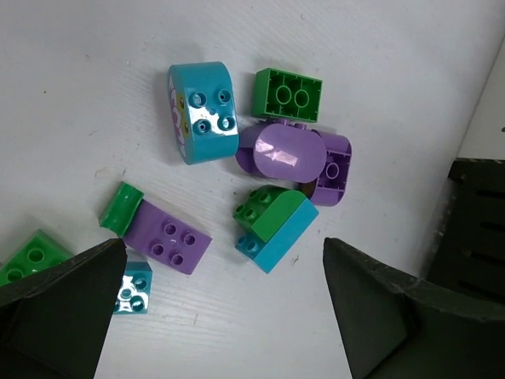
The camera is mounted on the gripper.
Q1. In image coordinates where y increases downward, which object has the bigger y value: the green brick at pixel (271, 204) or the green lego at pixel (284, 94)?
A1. the green brick

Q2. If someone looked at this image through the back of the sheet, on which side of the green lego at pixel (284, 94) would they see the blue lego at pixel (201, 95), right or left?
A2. right

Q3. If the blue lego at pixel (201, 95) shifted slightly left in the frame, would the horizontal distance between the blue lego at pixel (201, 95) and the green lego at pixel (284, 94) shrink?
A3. no

